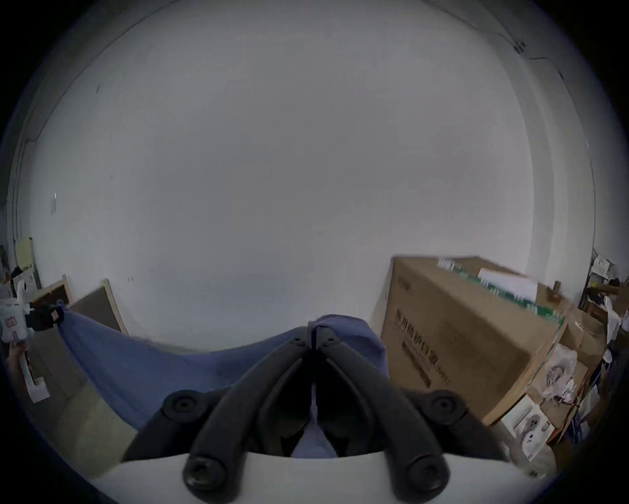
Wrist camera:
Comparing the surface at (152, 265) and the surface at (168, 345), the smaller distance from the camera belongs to the surface at (152, 265).
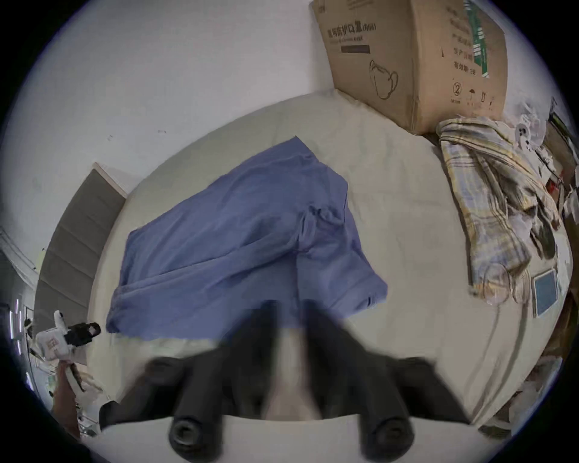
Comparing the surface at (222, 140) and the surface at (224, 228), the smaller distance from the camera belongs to the surface at (224, 228).
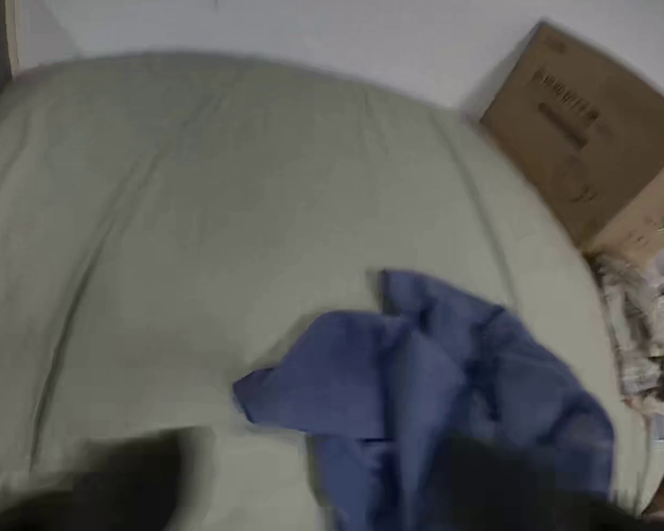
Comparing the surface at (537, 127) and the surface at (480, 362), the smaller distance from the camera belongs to the surface at (480, 362).
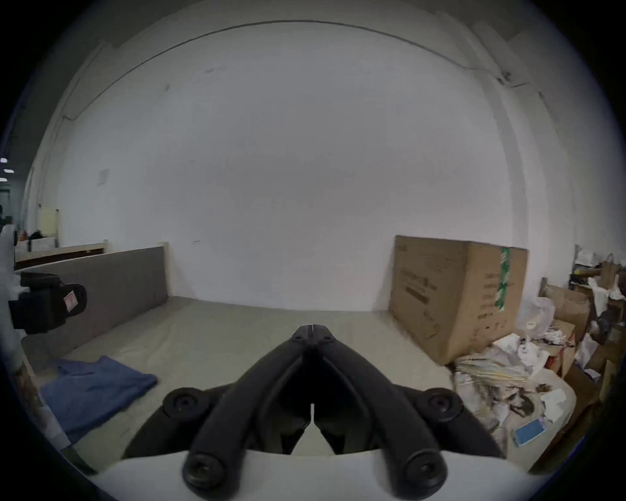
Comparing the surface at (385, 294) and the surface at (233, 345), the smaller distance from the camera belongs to the surface at (233, 345).
